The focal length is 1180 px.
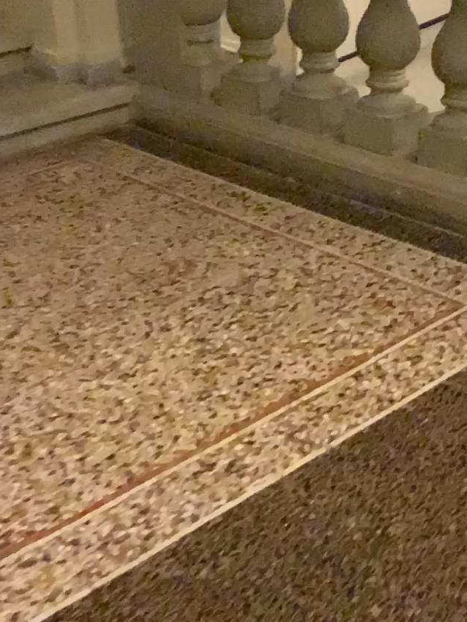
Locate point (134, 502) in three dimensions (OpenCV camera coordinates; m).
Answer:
(-0.18, 0.35, 2.15)

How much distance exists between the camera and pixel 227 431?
2.34m

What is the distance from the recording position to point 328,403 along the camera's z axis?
242 centimetres

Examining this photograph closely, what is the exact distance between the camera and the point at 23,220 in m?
3.39

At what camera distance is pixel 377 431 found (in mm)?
2320

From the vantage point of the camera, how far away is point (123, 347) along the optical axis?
2.67 meters

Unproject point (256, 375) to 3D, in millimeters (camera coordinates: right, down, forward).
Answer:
(49, 139, 2532)

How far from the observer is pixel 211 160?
12.3 ft

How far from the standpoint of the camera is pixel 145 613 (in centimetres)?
188

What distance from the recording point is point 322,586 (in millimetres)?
1923

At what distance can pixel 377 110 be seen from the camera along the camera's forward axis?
3.37 m
